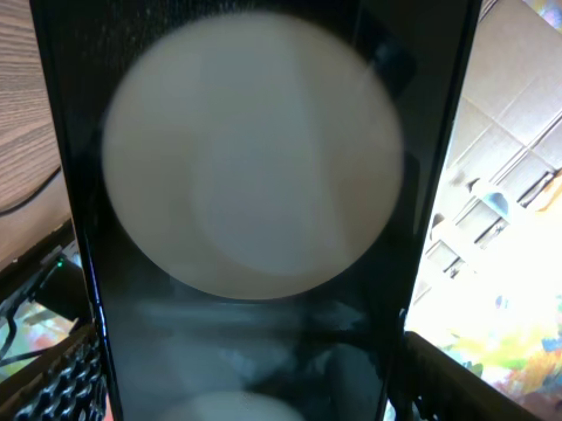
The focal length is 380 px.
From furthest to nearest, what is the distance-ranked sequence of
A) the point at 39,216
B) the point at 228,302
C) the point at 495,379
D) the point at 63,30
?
the point at 495,379, the point at 39,216, the point at 228,302, the point at 63,30

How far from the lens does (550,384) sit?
1.281m

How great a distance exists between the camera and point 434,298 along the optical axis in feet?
3.799

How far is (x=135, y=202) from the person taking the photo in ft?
0.240

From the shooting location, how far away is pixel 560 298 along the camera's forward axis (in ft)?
3.784

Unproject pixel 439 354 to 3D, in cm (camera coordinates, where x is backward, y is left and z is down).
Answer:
(-7.9, -3.2, 2.9)

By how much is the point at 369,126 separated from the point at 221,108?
27 mm

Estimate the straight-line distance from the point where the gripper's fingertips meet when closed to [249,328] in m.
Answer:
0.012

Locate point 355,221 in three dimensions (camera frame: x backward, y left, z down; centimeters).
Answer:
(-7.6, -1.5, 0.2)

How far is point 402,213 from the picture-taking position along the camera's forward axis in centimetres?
7.6

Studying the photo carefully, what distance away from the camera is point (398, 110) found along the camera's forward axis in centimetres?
6.9

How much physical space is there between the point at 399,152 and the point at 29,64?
0.820 ft

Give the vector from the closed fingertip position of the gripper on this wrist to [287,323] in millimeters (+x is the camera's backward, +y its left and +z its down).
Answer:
(10, -9, -9)

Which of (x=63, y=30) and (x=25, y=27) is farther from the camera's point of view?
(x=25, y=27)

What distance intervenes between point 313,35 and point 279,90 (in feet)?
0.034

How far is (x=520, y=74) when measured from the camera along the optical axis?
904 mm

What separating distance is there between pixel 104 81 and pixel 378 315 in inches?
2.83

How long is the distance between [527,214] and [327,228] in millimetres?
1159

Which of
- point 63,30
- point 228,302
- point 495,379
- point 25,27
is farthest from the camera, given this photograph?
point 495,379

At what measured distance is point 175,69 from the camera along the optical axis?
0.065 metres

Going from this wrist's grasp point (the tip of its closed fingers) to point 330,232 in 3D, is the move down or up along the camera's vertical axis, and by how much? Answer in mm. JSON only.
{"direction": "up", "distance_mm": 30}

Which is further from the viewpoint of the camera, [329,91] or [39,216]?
[39,216]

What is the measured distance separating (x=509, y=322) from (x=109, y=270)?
4.482 feet

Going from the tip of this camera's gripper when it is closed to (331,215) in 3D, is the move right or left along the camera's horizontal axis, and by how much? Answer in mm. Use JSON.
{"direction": "right", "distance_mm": 17}

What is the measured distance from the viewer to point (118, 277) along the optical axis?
0.079 m

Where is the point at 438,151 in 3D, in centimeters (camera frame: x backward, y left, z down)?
(-7.2, -2.9, -1.1)

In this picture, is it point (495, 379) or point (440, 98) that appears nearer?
point (440, 98)
